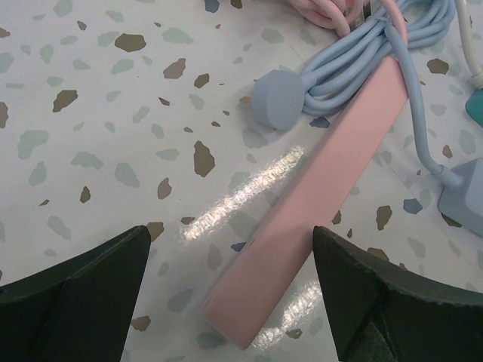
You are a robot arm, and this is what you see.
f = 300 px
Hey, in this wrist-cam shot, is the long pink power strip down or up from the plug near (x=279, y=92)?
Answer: Down
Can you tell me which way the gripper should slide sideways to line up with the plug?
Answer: Right
